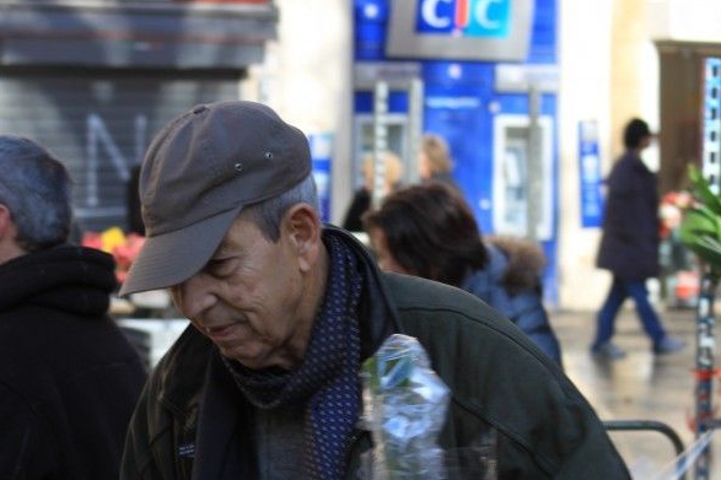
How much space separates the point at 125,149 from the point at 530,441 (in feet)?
57.5

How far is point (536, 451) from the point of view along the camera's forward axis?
2.39m

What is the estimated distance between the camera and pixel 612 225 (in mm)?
16158

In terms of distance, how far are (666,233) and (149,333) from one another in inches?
508

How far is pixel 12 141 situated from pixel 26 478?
84cm

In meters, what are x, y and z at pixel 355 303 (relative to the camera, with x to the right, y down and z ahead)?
(-0.01, 0.08, 2.55)

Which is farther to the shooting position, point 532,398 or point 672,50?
point 672,50

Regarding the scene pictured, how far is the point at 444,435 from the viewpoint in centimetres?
235

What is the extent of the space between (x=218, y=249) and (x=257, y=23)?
17560mm

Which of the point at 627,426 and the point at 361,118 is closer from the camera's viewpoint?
the point at 627,426

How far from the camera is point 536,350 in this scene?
2.51m

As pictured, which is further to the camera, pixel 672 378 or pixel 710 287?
pixel 672 378

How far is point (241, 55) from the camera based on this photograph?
19.9 m

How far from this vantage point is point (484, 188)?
2109 cm

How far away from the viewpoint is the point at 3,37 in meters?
18.8

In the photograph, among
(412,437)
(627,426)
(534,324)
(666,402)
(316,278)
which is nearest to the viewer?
(412,437)

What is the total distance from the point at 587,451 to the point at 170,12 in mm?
17605

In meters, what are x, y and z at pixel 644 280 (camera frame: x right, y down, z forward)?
(2.33, 0.33, 15.86)

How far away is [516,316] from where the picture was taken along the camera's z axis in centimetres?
607

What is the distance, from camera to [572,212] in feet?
70.6

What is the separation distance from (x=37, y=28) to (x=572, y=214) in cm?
640

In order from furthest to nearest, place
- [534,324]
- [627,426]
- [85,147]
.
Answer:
1. [85,147]
2. [534,324]
3. [627,426]

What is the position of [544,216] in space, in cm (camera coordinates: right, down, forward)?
(205, -26, 2151)
